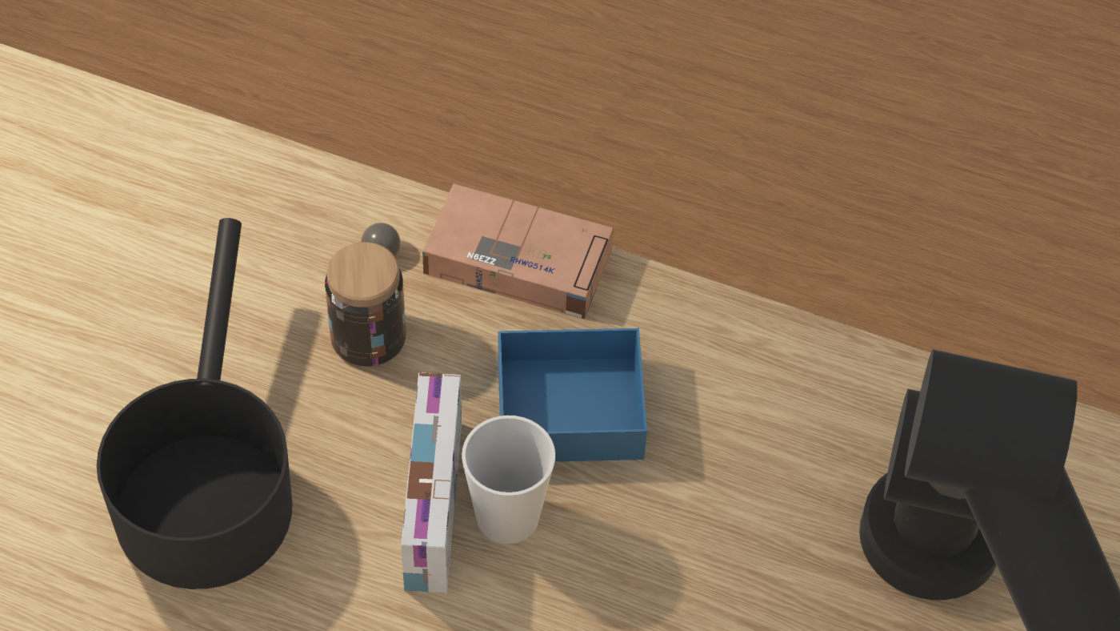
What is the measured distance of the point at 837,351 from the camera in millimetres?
2138

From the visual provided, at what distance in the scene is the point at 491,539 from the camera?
6.577 ft

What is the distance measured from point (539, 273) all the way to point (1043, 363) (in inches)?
42.45

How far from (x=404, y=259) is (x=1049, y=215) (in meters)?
1.265

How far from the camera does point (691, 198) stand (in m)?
3.112

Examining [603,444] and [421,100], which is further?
[421,100]

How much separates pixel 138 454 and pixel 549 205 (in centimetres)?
117.2

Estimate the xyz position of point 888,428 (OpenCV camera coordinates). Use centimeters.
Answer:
(31.7, 10.9, 208.8)

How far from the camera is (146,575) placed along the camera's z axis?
1975 millimetres

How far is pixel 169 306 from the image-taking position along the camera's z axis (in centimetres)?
214.8

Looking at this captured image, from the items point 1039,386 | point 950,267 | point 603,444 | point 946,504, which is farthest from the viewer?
point 950,267

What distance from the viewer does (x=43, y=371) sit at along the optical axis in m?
2.100

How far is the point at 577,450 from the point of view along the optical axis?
2.041 metres

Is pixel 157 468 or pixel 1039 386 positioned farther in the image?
pixel 157 468

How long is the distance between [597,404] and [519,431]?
0.482 ft

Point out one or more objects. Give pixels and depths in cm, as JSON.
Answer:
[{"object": "bin", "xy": [577, 389], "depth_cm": 210.0}, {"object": "jar", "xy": [366, 304], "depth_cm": 202.6}]

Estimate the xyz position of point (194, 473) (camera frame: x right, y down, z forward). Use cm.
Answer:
(-34.4, 14.9, 203.4)

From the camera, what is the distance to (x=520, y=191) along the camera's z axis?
10.203ft
